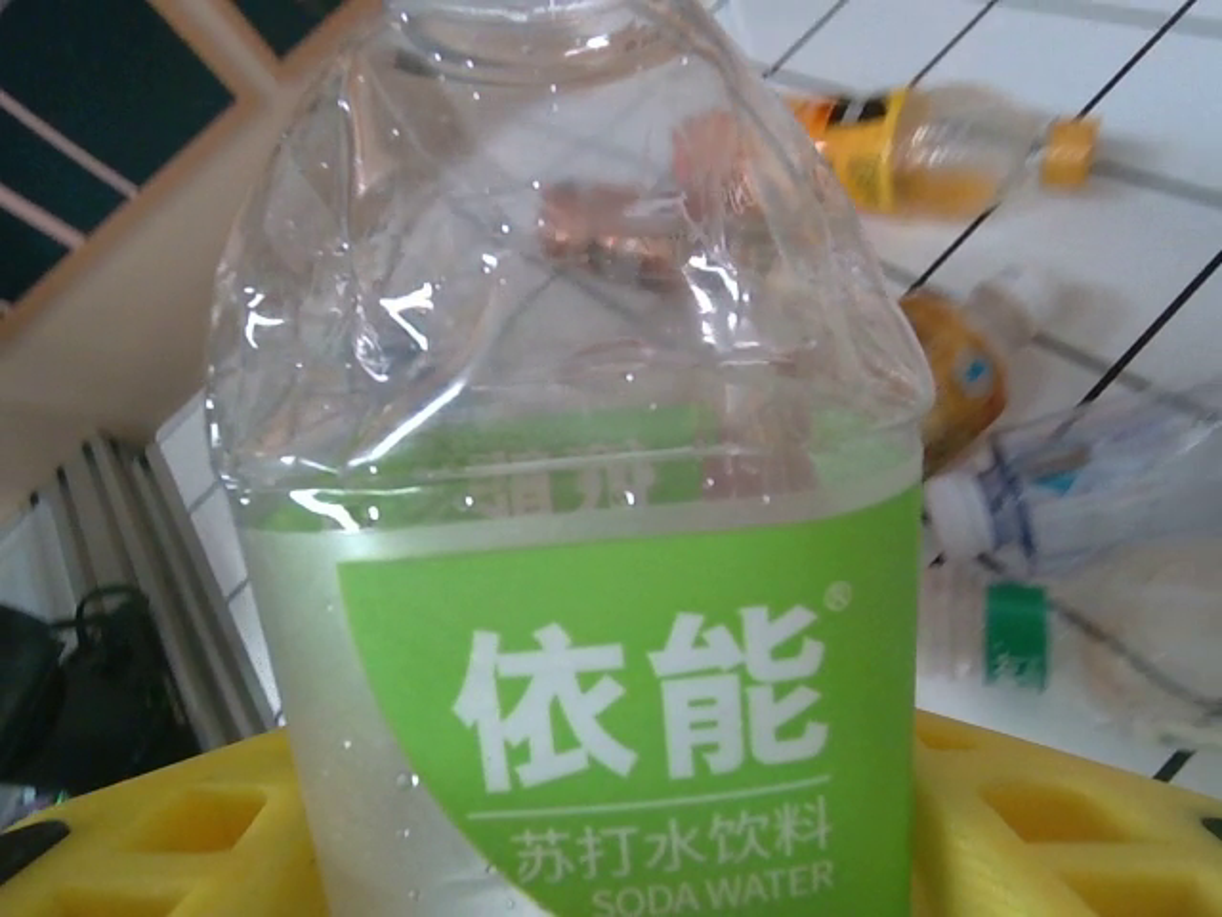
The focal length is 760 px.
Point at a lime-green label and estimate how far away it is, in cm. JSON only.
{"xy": [659, 725], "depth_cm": 5.4}
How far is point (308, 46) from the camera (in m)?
0.588
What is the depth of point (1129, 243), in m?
0.343
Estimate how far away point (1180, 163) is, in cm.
35.2
